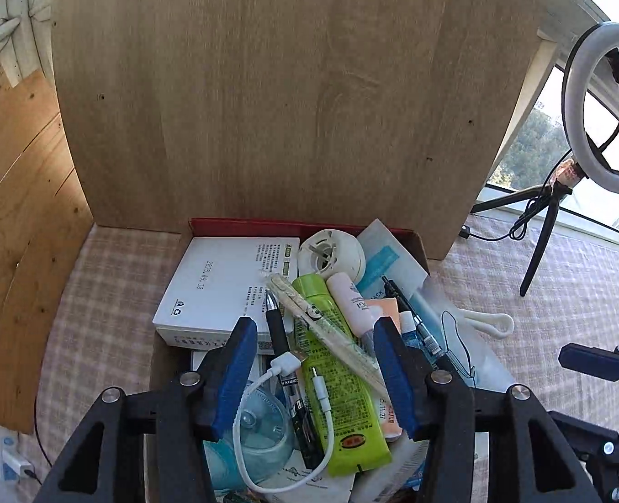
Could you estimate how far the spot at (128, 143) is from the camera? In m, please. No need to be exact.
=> About 0.27 m.
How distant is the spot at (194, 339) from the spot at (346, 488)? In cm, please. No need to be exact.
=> approx 17 cm
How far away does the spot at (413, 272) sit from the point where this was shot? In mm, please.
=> Estimated at 243 mm.
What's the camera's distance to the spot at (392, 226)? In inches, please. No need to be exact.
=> The depth is 13 in.
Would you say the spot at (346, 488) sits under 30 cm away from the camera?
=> yes
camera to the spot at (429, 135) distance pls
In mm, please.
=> 253 mm.
